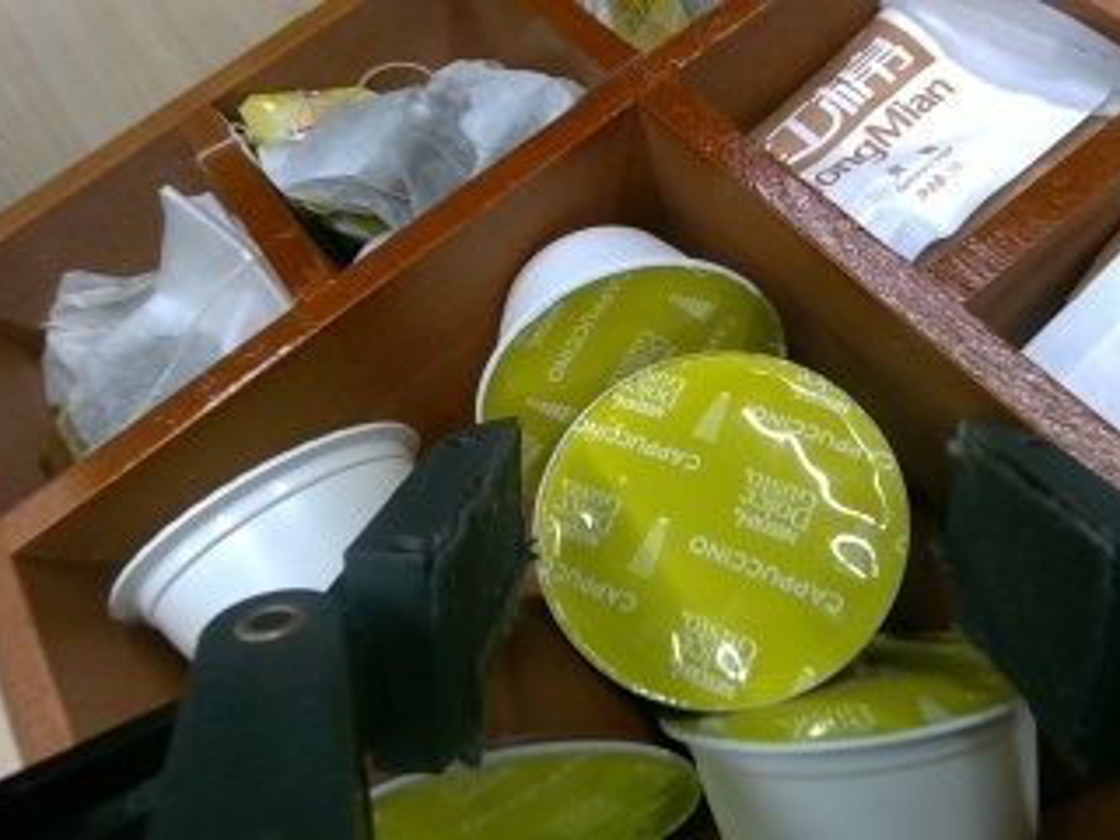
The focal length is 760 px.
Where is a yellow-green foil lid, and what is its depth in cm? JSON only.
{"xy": [722, 516], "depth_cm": 10.3}
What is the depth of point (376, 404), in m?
0.132
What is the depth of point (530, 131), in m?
0.137
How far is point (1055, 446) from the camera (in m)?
0.081
